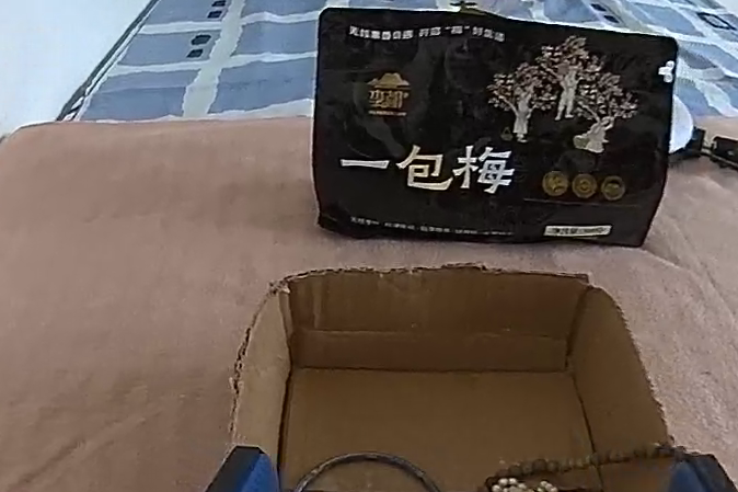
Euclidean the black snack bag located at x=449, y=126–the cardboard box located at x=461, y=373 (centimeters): 16.2
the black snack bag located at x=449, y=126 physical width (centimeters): 14.7
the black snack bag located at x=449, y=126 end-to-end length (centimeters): 23.5
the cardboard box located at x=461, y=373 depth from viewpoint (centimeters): 36.5
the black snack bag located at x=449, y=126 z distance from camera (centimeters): 42.7
